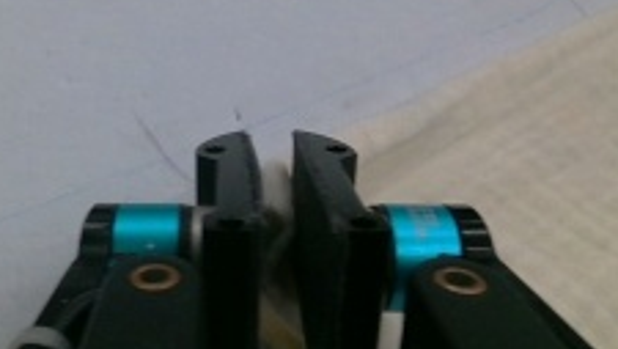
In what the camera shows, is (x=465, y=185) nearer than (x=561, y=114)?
Yes

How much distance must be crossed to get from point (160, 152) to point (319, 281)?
0.067m

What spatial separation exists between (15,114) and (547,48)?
0.502 feet

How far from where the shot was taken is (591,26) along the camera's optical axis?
7.92 inches

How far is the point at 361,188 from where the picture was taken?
0.136 metres

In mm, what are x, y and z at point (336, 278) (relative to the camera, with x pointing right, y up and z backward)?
(3, -13, -76)

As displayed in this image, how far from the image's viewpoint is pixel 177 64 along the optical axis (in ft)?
0.504

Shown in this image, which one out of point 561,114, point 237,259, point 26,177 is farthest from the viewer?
point 561,114

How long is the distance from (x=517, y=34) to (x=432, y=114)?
4.9 cm

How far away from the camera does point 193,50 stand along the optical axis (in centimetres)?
15.8

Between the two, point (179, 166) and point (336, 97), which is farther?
point (336, 97)

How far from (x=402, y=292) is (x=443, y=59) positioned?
112 millimetres

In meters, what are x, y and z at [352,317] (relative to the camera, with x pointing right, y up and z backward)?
(0.005, -0.018, -0.077)

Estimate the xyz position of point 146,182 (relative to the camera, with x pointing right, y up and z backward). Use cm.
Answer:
(-3.6, -0.2, -13.0)

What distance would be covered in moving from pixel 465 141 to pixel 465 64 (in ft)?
0.097

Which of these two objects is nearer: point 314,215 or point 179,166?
point 314,215

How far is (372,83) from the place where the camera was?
16.5 centimetres

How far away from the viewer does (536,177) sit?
15.8 centimetres

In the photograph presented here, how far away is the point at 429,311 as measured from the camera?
0.066 meters

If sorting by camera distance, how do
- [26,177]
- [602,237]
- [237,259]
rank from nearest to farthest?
[237,259] → [26,177] → [602,237]

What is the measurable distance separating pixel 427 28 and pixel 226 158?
4.41 inches

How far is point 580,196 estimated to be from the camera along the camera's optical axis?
15.7 cm

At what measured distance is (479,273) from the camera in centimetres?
7.2
